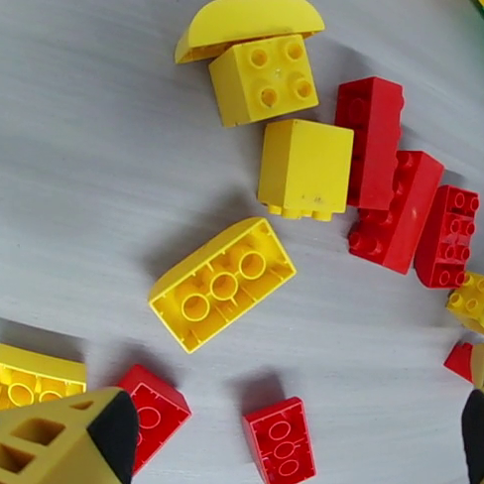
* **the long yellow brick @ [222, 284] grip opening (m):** 0.036
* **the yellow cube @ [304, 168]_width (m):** 0.042
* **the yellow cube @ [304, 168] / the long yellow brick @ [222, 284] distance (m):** 0.064
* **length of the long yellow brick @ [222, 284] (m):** 0.064
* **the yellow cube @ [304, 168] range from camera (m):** 0.181
